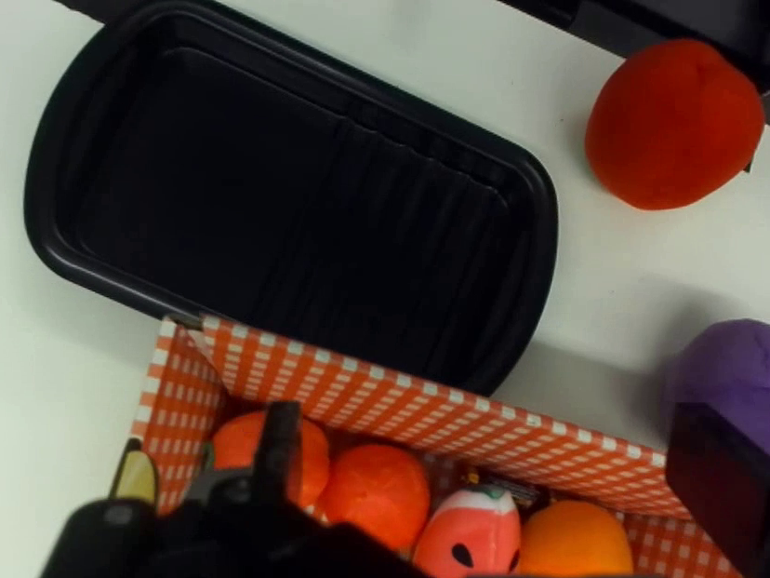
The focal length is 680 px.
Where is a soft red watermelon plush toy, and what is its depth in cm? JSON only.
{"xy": [472, 531], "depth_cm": 29.5}
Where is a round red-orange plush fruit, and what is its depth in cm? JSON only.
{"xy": [378, 492], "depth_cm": 30.0}
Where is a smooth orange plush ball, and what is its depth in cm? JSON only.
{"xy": [578, 543], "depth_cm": 31.5}
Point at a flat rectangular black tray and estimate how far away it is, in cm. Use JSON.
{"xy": [217, 185], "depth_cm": 34.8}
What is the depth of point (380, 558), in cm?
9.2
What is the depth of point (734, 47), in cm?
39.4
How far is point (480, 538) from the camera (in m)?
0.295
